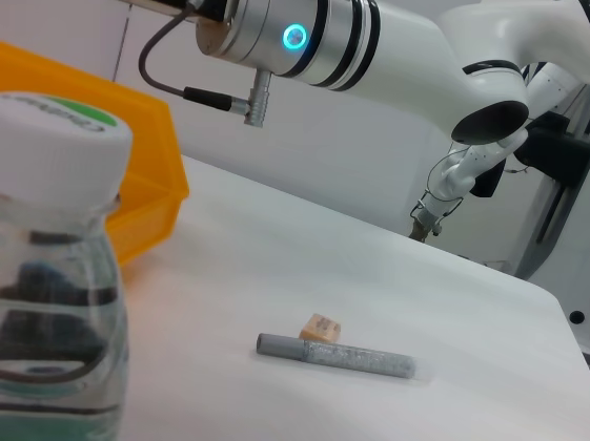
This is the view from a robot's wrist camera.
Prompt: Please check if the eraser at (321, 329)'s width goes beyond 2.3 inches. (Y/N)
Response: N

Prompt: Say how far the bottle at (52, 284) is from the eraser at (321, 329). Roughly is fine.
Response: 30 centimetres

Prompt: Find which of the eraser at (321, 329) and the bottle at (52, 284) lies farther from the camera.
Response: the eraser

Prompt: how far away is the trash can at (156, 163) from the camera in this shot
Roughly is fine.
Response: 48 centimetres

